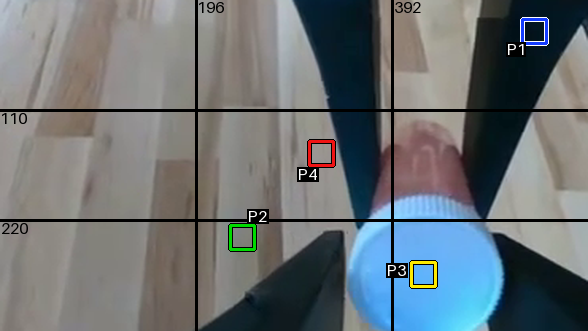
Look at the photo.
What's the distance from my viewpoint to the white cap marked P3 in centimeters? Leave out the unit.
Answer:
8.5
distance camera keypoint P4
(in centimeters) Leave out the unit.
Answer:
39.9
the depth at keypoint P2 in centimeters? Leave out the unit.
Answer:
36.1
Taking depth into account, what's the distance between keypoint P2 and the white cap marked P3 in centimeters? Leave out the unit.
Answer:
28.3
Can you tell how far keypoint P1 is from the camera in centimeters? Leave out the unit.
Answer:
10.3
